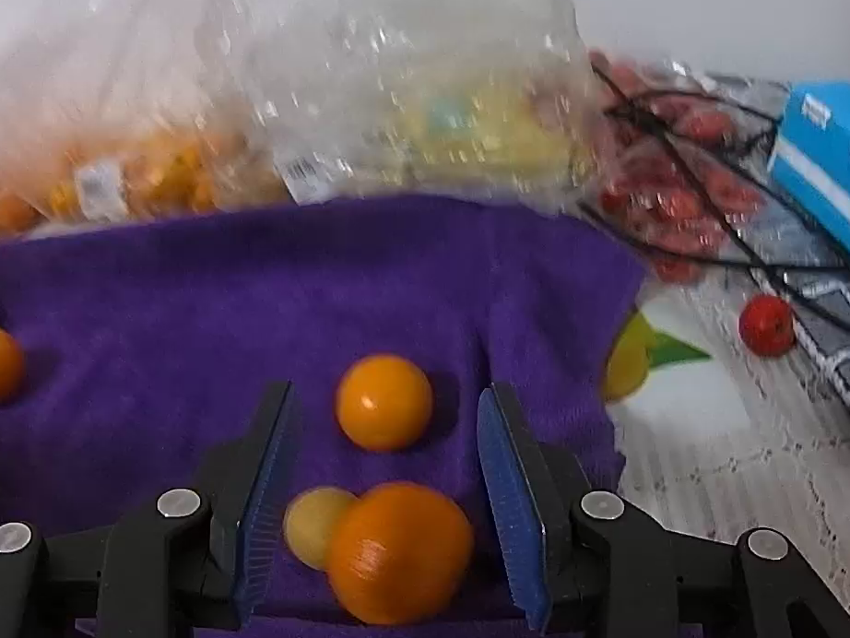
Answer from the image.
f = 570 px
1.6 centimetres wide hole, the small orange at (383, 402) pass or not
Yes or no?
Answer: no
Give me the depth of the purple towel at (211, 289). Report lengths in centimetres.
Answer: 29.1 centimetres
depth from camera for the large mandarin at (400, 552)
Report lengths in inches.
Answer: 4.8 inches
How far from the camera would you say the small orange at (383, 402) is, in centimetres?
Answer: 18.8 centimetres
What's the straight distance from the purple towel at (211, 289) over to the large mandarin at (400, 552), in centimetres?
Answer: 20.1 centimetres
